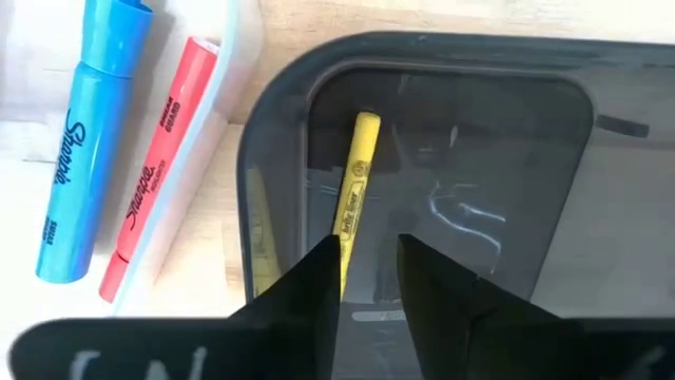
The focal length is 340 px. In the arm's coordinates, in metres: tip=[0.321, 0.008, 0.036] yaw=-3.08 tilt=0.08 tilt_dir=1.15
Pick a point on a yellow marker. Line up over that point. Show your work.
Yellow marker: pixel (353, 201)
Going straight down, the gripper lands at: (367, 192)
Error right in the picture ~ -0.006 m
Error up in the picture ~ 0.001 m
Picture right, in the arm's axes = (cos(yaw), sin(yaw)) = (cos(-3.08), sin(-3.08)) = (-0.998, -0.062)
Picture up, in the arm's axes = (-sin(yaw), cos(yaw)) = (0.062, -0.998)
Move = error right * picture right + error up * picture up = -0.006 * (-0.998, -0.062) + 0.001 * (0.062, -0.998) = (0.006, -0.001) m
Target = tip + move = (0.321, 0.008) + (0.006, -0.001) = (0.327, 0.007) m
Distance to move = sqrt(0.006**2 + (-0.001)**2) = 0.006 m
Already lined up (within 0.02 m)? 0.006 < 0.02, so yes
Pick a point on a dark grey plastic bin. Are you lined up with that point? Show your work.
Dark grey plastic bin: pixel (548, 158)
Going straight down, the gripper lands at: (367, 192)
Error right in the picture ~ 0.080 m
Error up in the picture ~ 0.015 m
Picture right, in the arm's axes = (cos(yaw), sin(yaw)) = (cos(-3.08), sin(-3.08)) = (-0.998, -0.062)
Picture up, in the arm's axes = (-sin(yaw), cos(yaw)) = (0.062, -0.998)
Move = error right * picture right + error up * picture up = 0.080 * (-0.998, -0.062) + 0.015 * (0.062, -0.998) = (-0.079, -0.020) m
Target = tip + move = (0.321, 0.008) + (-0.079, -0.020) = (0.242, -0.012) m
Distance to move = sqrt((-0.079)**2 + (-0.020)**2) = 0.081 m
Lined up (within 0.02 m)? 0.081 >= 0.02, so no
